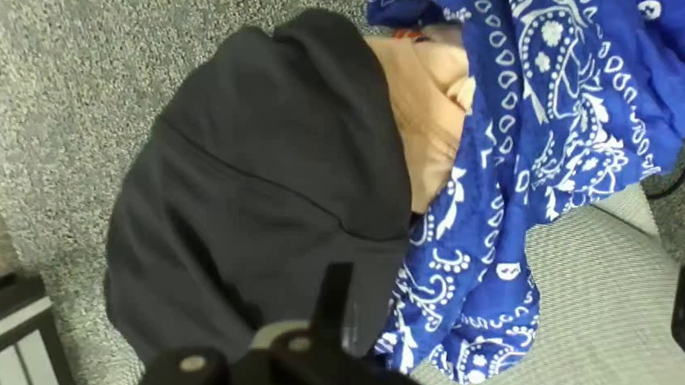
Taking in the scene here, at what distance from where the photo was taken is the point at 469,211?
26.1cm

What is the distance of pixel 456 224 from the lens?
264 mm

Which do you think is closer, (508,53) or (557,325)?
(508,53)

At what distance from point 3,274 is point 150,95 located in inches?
15.61

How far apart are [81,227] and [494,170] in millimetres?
963

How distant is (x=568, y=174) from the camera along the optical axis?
29.7 cm

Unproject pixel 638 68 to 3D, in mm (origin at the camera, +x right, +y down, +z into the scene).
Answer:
(141, -59, 275)

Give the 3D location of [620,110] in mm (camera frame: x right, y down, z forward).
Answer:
(135, -40, 280)

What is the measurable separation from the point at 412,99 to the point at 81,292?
38.60 inches

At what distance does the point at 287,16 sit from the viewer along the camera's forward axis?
1.022m

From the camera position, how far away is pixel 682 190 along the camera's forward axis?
1.100 metres

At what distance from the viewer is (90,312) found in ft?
3.576

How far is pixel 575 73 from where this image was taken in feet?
0.868

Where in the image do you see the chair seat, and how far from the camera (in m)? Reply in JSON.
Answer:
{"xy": [607, 312], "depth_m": 0.646}

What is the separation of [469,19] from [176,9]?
34.37 inches

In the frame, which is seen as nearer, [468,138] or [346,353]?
[346,353]

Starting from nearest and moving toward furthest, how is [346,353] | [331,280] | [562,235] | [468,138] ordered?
1. [346,353]
2. [331,280]
3. [468,138]
4. [562,235]

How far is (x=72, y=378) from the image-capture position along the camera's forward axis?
3.609 ft
